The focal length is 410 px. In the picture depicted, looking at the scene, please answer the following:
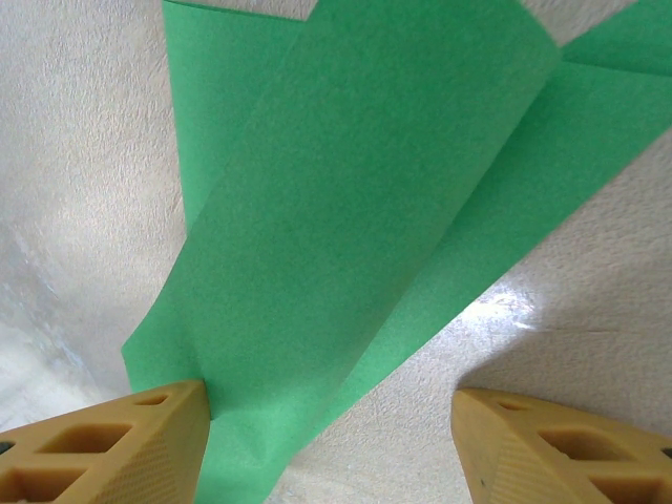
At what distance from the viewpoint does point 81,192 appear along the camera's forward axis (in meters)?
0.117

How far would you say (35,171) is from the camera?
123mm

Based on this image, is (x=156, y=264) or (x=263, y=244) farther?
(x=156, y=264)

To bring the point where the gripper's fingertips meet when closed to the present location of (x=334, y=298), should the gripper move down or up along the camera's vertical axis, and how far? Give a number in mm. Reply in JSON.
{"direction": "up", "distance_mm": 25}

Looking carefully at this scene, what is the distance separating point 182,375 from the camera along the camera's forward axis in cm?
9.8

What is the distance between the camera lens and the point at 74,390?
20.9cm

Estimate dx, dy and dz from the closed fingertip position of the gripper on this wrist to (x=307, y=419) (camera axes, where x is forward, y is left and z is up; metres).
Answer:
(0.011, 0.007, -0.009)

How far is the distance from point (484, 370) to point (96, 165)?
106mm

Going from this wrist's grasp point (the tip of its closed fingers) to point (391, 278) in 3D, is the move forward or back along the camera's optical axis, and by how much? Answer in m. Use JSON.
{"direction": "back", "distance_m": 0.021}

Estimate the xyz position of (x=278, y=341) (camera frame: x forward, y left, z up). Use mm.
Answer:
(86, 11, -19)

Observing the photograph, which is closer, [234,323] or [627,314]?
[627,314]

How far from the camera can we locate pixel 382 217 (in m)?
0.067

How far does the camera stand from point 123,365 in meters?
0.165

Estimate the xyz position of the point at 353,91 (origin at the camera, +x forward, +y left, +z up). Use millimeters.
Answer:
(58, -3, 22)

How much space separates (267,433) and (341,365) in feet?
0.118

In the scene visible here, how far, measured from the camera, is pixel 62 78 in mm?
97

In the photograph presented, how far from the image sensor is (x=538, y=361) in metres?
0.076

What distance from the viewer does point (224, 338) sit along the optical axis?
0.291 ft

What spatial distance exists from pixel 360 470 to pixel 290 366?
5.4cm

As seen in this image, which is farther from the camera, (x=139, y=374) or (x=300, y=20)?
(x=139, y=374)

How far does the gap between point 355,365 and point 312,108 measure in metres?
0.058

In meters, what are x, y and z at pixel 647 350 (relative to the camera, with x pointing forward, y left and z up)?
(0.066, -0.050, -0.016)

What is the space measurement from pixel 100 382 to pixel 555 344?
190 millimetres

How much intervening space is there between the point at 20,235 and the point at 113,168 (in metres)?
0.074

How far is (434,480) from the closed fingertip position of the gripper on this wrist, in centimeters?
4.0

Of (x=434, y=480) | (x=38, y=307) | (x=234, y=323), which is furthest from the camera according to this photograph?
(x=38, y=307)

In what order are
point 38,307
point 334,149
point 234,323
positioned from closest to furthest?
point 334,149, point 234,323, point 38,307
